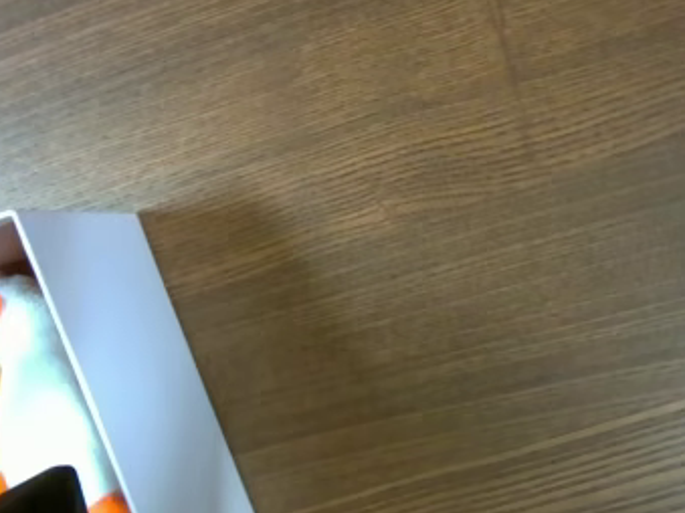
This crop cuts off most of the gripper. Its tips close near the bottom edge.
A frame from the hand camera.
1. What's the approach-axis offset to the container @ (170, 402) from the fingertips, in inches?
around 6.4in
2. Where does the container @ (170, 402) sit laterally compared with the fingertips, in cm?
left: 10.9cm
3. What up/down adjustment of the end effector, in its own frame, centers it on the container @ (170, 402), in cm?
down: 10.6cm
